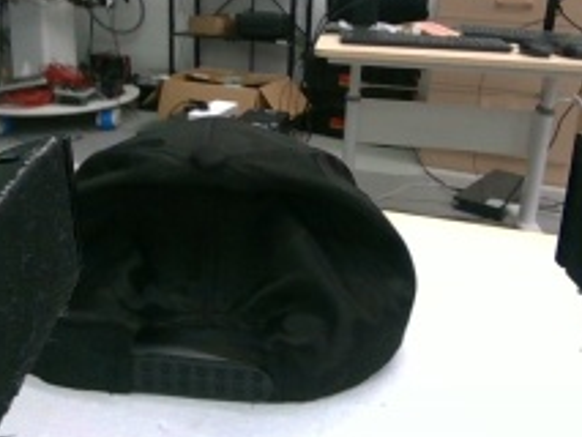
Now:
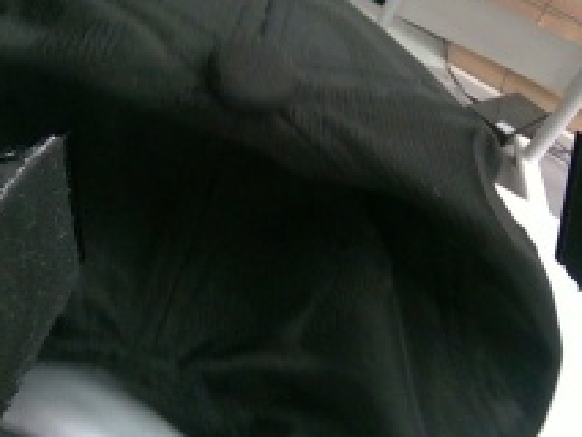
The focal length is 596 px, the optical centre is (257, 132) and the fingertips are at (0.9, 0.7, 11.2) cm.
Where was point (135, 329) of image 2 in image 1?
[201, 305]
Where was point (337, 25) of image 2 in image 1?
[242, 132]
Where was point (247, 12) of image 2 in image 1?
[202, 138]
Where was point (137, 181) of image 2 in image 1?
[181, 227]
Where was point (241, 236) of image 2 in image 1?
[235, 237]
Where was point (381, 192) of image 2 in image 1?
[283, 190]
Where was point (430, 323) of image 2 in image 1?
[338, 251]
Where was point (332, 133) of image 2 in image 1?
[248, 167]
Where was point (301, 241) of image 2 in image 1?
[261, 228]
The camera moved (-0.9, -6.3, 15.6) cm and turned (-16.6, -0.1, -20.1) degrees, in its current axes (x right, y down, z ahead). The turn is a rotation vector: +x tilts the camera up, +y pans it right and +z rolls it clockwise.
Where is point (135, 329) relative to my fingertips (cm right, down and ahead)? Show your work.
Same point in image 1: (201, 305)
Lens distortion: small
Corrected for the turn = (201, 305) rotated by (16.6, 0.1, 20.1) degrees = (179, 103)
Disparity in y = 103 - 329 = -226 px
Pixels from centre = 103 - 132 = -29 px
Depth = (focal length · move down - pixels from centre · move ahead) / disparity = (596 · (-6.3) - (-29) · 15.6) / (-226) = (-3754.8 - (-452.4)) / (-226) = -3302.4 / (-226) = 14.6 cm
Right of the camera = (x - centre x) · depth / focal length = (135 - 257) · 14.6 / 596 = -3.0 cm
Down from the camera = (y - centre y) · depth / focal length = (329 - 132) · 14.6 / 596 = 4.8 cm
Offset = (right, down, depth) - fingertips = (-3.0, 4.8, 14.6) - (0.9, 0.7, 11.2) = (-3.9, 4.1, 3.4) cm
Between the fingers? no
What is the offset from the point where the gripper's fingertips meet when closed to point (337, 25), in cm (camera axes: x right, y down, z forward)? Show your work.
Same point in image 1: (242, 132)
Lens distortion: small
Corrected for the turn = (242, 132) rotated by (16.6, 0.1, 20.1) degrees = (274, -47)
Disparity in y = -47 - 25 = -72 px
Pixels from centre = -47 - 132 = -179 px
Depth = (focal length · move down - pixels from centre · move ahead) / disparity = (596 · (-6.3) - (-179) · 15.6) / (-72) = (-3754.8 - (-2792.4)) / (-72) = -962.4 / (-72) = 13.4 cm
Right of the camera = (x - centre x) · depth / focal length = (337 - 257) · 13.4 / 596 = 1.8 cm
Down from the camera = (y - centre y) · depth / focal length = (25 - 132) · 13.4 / 596 = -2.4 cm
Offset = (right, down, depth) - fingertips = (1.8, -2.4, 13.4) - (0.9, 0.7, 11.2) = (0.9, -3.1, 2.2) cm
Between the fingers? no
